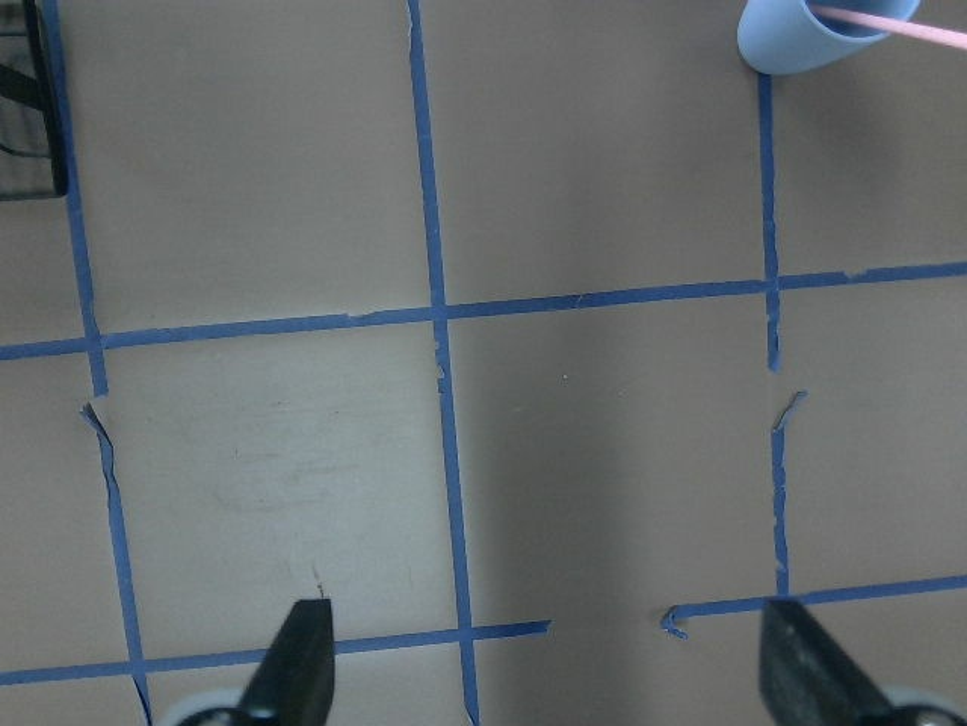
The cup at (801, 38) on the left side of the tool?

nope

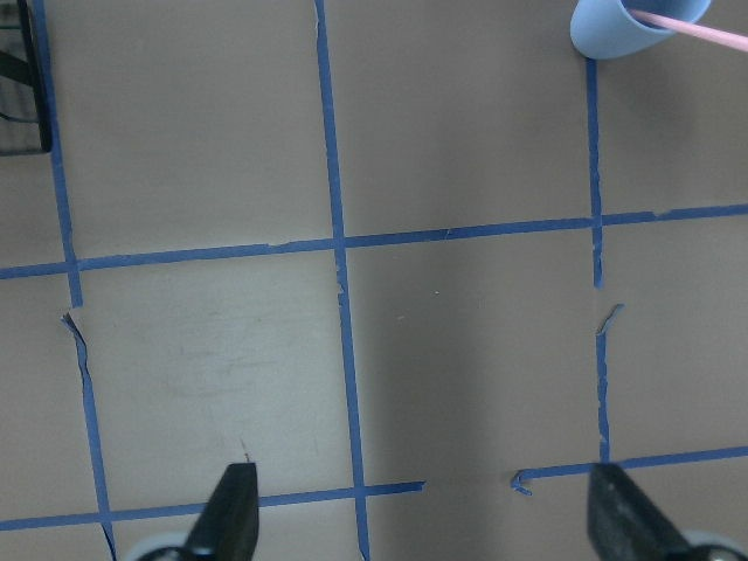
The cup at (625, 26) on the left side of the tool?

nope

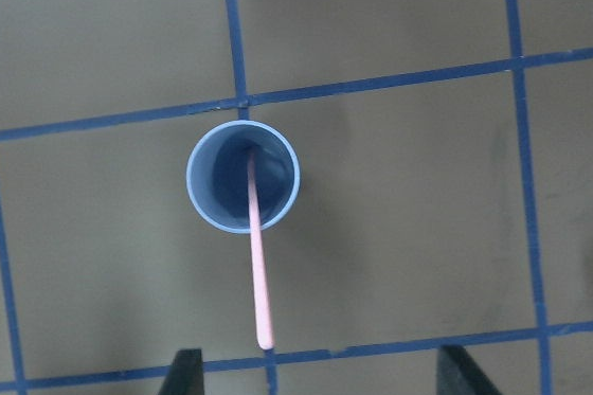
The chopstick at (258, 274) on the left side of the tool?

yep

